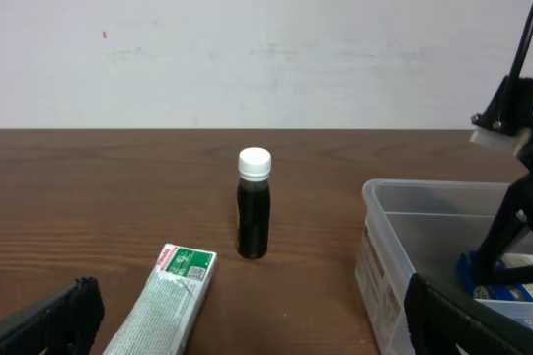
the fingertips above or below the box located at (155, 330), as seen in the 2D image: Above
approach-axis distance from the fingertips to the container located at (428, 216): 17.7 cm
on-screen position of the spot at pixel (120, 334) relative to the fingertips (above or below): Below
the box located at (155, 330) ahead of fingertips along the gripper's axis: 8.9 cm
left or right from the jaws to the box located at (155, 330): Left
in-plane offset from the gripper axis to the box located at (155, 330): Left 6.6 cm, then down 13.0 cm
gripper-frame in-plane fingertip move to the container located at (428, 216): Right 16.8 cm, then down 8.8 cm
